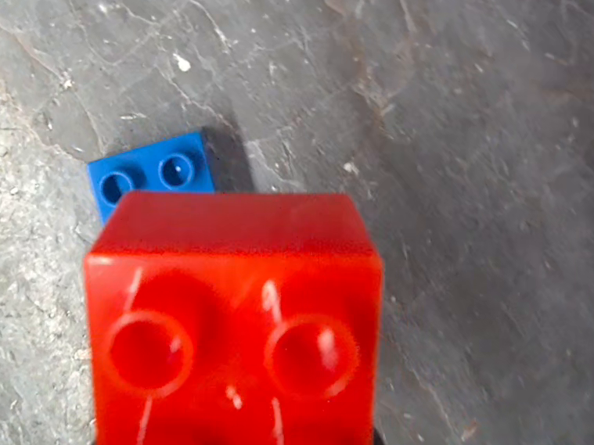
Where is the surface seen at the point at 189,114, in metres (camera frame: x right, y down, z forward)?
(-0.032, -0.030, 0.152)

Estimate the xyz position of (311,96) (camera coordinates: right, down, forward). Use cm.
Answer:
(0.4, -3.5, 15.5)

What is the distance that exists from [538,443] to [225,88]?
14.1cm

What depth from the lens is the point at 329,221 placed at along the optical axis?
67 millimetres

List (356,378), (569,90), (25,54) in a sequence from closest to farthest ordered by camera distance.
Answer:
(356,378) < (25,54) < (569,90)

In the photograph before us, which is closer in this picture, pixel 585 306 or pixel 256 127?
pixel 256 127

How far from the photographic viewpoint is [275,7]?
0.149 m

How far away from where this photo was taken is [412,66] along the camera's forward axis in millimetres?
157

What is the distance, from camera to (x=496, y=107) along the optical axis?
0.162 m

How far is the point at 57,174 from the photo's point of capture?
151 millimetres

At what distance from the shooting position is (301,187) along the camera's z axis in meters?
0.160

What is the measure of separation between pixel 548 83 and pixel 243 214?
5.13 inches

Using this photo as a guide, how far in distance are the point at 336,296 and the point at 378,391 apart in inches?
4.93

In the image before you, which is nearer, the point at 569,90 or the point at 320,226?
the point at 320,226

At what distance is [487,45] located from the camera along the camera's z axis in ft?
0.519

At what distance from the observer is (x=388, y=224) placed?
16.6cm

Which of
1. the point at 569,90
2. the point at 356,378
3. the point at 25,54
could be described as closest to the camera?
the point at 356,378

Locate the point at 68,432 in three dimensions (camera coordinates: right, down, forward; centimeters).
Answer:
(-7.2, 6.1, 16.7)

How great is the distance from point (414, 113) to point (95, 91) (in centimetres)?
9.5

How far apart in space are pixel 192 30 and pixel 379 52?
5.5cm

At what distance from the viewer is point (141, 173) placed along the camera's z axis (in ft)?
0.450

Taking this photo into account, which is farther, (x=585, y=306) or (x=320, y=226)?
(x=585, y=306)

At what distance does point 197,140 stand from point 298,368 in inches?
3.53
